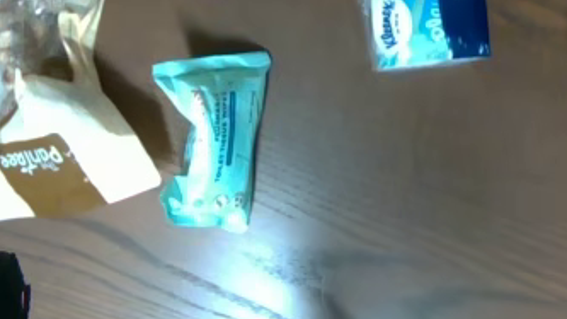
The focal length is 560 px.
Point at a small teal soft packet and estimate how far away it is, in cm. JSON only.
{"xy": [211, 86], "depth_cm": 36.5}
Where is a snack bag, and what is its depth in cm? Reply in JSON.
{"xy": [57, 156], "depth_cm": 37.7}
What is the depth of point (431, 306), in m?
0.408
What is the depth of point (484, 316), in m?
0.405
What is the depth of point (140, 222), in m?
0.423
